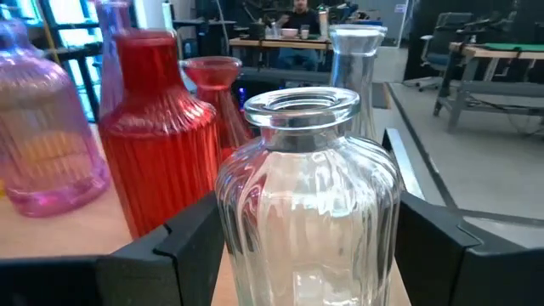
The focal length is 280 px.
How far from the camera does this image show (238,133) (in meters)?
0.212

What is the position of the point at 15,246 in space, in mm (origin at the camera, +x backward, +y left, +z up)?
(-181, 174, -62)

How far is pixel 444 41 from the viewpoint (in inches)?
149.88

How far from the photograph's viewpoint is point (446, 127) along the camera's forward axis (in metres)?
3.033

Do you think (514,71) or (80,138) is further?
(514,71)

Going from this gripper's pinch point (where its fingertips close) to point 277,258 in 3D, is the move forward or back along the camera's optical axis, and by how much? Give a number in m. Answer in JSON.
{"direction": "back", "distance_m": 0.033}

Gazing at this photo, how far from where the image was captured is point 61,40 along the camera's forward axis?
315.6cm

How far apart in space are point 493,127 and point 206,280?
383.5 centimetres

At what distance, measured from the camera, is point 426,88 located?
4503 millimetres

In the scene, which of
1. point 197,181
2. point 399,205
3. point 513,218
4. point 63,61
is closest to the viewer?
point 399,205

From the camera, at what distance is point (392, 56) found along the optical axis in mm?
4672

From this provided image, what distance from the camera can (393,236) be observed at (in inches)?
3.36

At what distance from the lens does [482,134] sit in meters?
2.879

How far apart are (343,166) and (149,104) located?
102mm

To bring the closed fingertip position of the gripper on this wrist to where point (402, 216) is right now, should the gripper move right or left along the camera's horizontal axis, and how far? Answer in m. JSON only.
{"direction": "right", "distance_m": 0.028}

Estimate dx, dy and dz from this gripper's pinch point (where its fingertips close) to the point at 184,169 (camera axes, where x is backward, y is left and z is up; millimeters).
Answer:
(-32, 58, 10)

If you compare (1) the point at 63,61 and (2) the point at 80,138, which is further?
(1) the point at 63,61

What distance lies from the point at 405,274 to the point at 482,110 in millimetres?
3546

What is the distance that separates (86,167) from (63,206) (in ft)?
0.103

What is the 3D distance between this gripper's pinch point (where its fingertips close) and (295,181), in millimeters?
38

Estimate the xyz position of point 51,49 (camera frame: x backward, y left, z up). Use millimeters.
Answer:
(-2211, 1836, 836)

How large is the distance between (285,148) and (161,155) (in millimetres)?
82

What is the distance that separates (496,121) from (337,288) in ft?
13.221

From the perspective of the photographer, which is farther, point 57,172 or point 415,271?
point 57,172

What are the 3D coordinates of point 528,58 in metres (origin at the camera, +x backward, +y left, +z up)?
(-2.503, -2.294, 0.868)

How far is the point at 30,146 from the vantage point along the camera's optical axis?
0.184 m

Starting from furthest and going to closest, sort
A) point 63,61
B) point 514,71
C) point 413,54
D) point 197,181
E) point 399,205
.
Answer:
point 413,54 > point 514,71 > point 63,61 > point 197,181 > point 399,205
